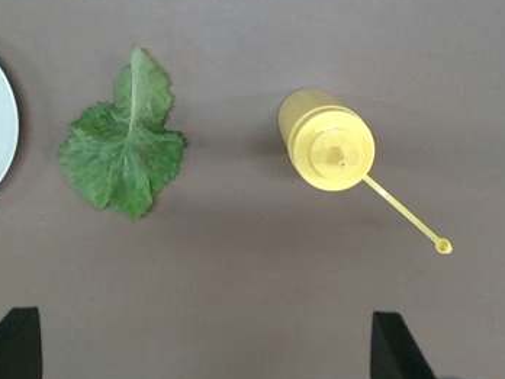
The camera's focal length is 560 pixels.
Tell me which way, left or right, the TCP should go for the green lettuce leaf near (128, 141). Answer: Left
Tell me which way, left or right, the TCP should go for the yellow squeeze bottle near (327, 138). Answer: Right
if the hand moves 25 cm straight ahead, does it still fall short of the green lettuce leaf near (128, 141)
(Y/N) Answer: Y
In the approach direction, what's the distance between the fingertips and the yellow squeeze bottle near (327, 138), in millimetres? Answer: 249 mm
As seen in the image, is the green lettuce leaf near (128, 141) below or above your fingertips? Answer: Above
